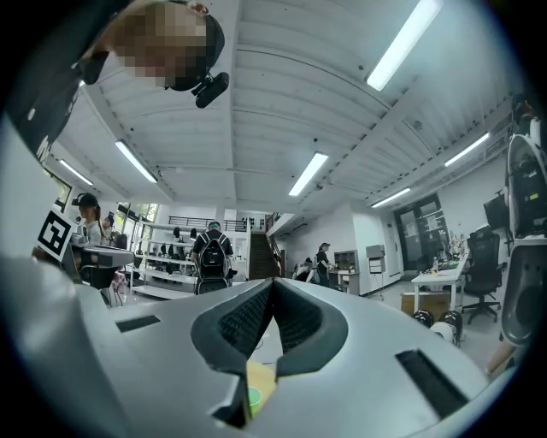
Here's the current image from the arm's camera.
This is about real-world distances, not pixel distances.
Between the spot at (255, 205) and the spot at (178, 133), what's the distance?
2.69 m

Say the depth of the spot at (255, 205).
3.86 m

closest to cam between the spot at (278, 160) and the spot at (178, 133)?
the spot at (178, 133)

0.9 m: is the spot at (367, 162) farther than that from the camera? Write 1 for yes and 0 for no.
1

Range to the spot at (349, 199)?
3.56 m

